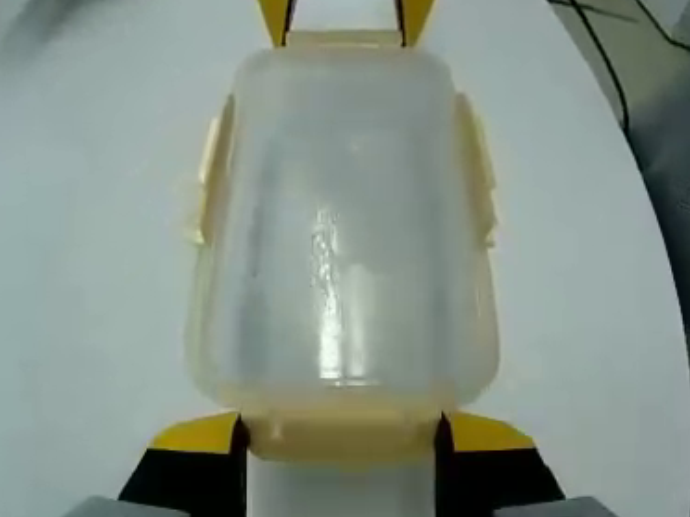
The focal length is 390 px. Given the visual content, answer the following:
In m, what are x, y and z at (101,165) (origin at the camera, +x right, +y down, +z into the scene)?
(-0.194, -0.070, 0.263)

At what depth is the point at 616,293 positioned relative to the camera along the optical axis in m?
0.199

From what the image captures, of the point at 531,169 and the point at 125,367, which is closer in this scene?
the point at 125,367

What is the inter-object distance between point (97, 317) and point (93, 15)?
42.4 cm

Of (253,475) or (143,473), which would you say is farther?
(253,475)

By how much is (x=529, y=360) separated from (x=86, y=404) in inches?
10.41

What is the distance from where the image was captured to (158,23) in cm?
33.2

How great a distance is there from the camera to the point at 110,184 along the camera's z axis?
25.5 cm

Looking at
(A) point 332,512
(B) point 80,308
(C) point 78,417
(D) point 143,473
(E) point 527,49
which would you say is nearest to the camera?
(D) point 143,473

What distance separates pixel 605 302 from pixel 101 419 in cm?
31.3

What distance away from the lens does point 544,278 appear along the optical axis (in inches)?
8.17

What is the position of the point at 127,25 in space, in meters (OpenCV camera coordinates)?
(-0.254, -0.260, 0.340)

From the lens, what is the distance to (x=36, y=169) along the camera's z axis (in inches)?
10.67

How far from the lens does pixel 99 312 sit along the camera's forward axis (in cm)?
21.8

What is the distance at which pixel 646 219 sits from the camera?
215 millimetres

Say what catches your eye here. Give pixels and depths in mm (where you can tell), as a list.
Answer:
- white worktop (17,247)
- yellow end latch (342,432): 107 mm

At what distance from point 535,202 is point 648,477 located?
0.193 m

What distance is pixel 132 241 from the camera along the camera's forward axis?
235 mm
